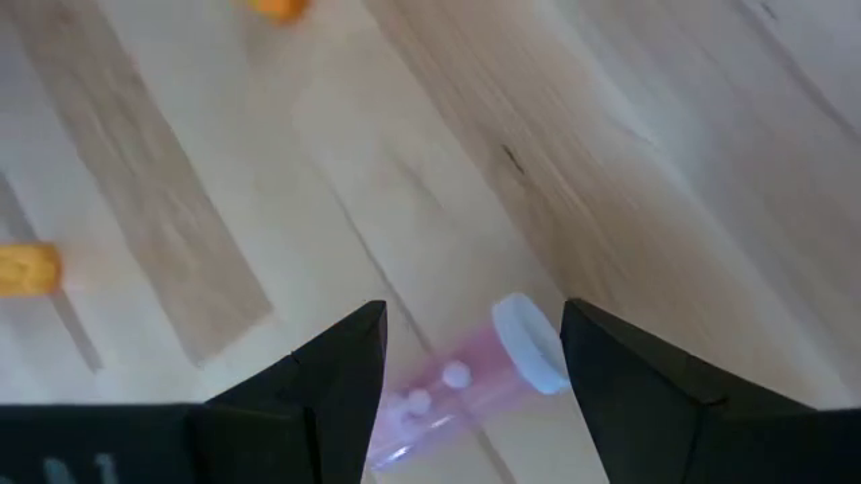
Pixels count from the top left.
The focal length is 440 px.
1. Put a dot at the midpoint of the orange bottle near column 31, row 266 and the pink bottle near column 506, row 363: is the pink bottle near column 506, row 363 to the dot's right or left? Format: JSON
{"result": "right"}
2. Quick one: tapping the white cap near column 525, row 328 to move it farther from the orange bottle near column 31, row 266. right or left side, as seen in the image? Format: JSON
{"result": "left"}
